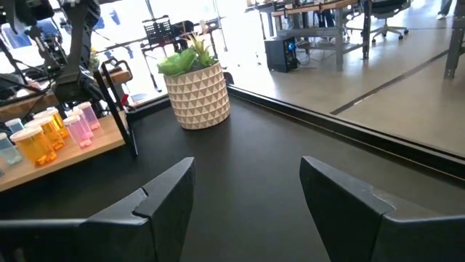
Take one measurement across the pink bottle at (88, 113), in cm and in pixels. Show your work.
Physical size ~ 6.5 cm
Edges: (82, 103), (98, 128)
Size in pixels = sqrt((98 - 82)**2 + (128 - 103)**2) = 30 px
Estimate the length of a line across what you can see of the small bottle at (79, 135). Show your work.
Physical size ~ 6.6 cm
Edges: (70, 116), (85, 147)
Size in pixels = sqrt((85 - 70)**2 + (147 - 116)**2) = 34 px
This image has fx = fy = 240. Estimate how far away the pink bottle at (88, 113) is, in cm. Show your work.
Distance from the camera = focal length * physical size / size in pixels = 240 * 6.5 / 30 = 52.0 cm
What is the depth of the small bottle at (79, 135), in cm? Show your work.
Distance from the camera = focal length * physical size / size in pixels = 240 * 6.6 / 34 = 46.6 cm
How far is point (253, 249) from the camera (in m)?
0.241
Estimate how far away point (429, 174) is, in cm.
27.7
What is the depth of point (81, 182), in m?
0.439
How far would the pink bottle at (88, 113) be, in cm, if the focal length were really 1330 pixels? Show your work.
Distance from the camera = focal length * physical size / size in pixels = 1330 * 6.5 / 30 = 288.2 cm
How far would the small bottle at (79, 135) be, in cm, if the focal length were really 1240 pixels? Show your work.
Distance from the camera = focal length * physical size / size in pixels = 1240 * 6.6 / 34 = 240.7 cm
